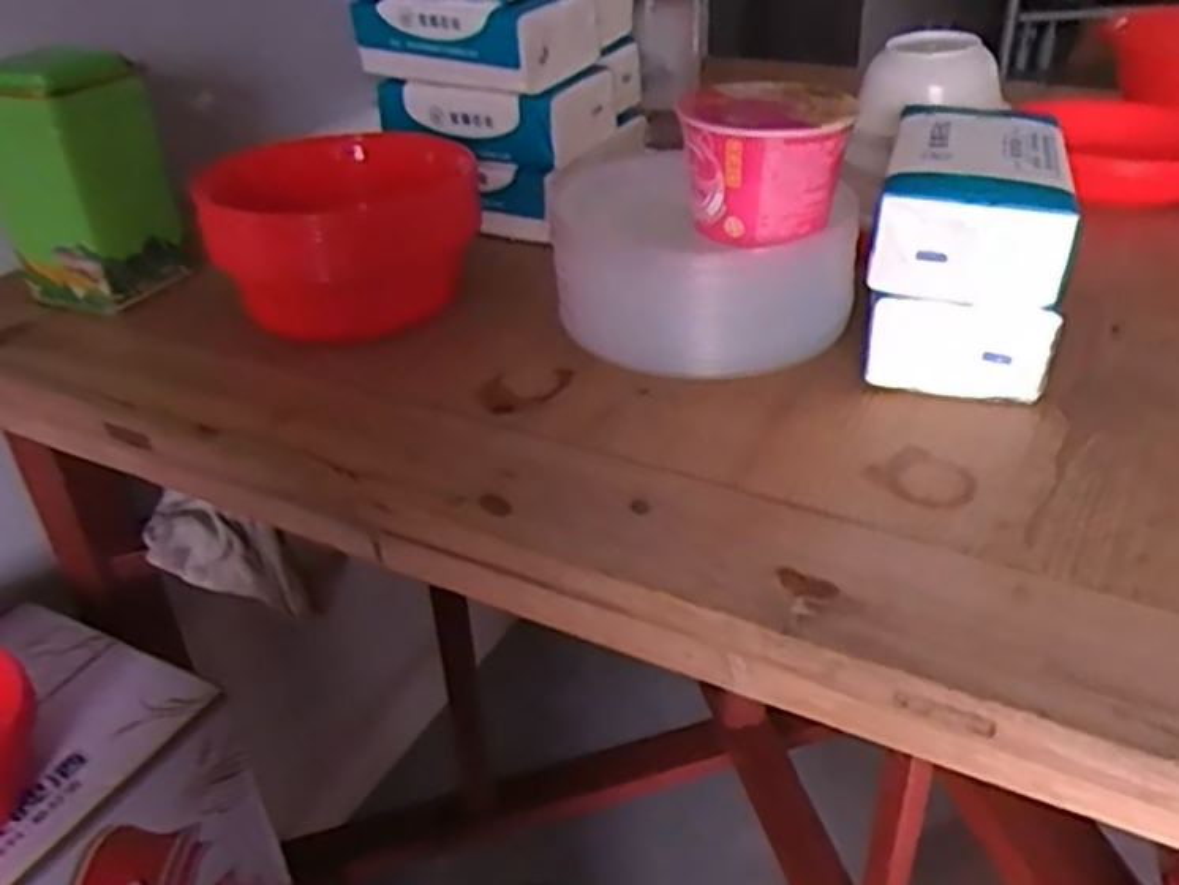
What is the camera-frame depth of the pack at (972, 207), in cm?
55.0
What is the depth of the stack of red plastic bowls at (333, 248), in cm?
67.1
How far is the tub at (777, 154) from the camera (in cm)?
57.5
